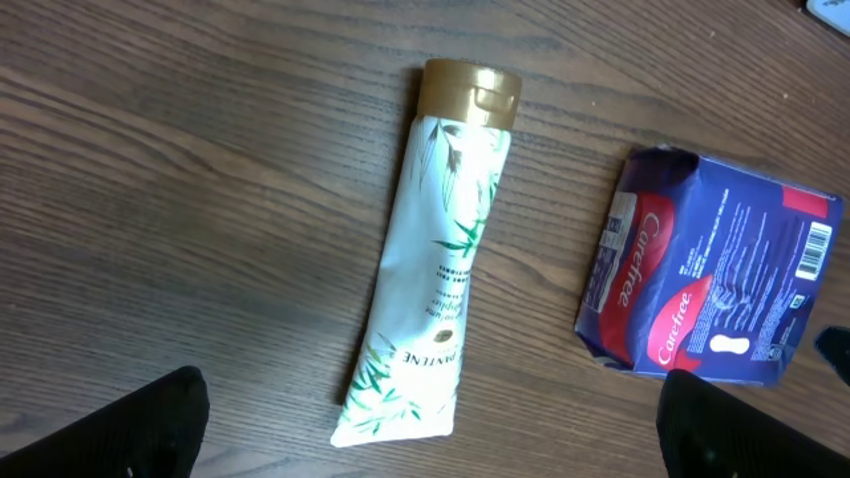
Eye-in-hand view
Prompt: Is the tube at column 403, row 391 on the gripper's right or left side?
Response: Left

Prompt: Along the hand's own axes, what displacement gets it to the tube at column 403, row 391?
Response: 0.5 inches to the left; 3.9 inches down; 3.8 inches forward

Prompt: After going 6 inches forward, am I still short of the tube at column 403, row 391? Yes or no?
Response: No

